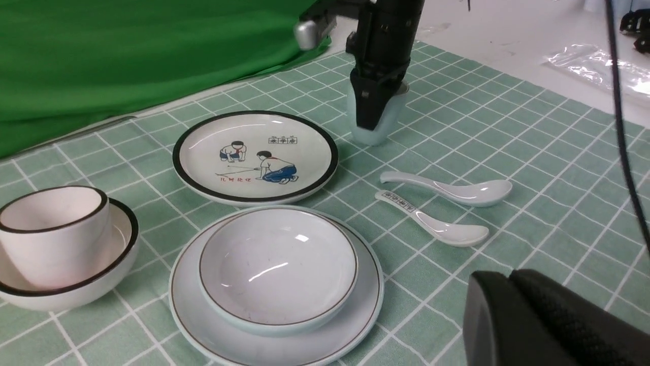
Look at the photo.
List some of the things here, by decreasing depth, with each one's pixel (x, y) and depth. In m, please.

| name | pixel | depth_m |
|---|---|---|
| clear plastic bag | [592, 64] | 0.884 |
| white plate | [246, 158] | 0.547 |
| green cloth | [66, 66] | 0.535 |
| white spoon | [489, 193] | 0.511 |
| white spoon | [457, 235] | 0.456 |
| white bowl | [279, 272] | 0.406 |
| white bowl | [121, 251] | 0.368 |
| white plate | [205, 330] | 0.346 |
| white cup | [57, 237] | 0.320 |

